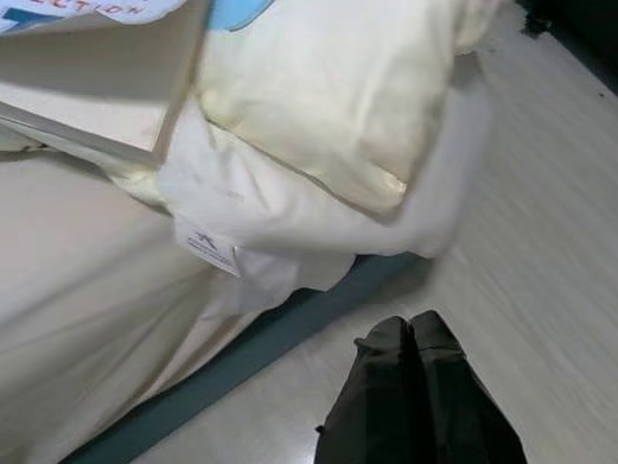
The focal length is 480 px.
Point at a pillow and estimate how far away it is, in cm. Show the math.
Position in the image: (331, 86)
Opposite edges: (255, 20), (439, 108)
Size in the image = sqrt((439 - 255)^2 + (108 - 20)^2) = 204 px
Physical size ≈ 11.0 cm
Depth = focal length * physical size / size in the image = 480 * 11.0 / 204 = 25.9 cm
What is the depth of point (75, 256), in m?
0.28
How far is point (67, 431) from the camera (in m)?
0.37
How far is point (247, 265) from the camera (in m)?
0.30
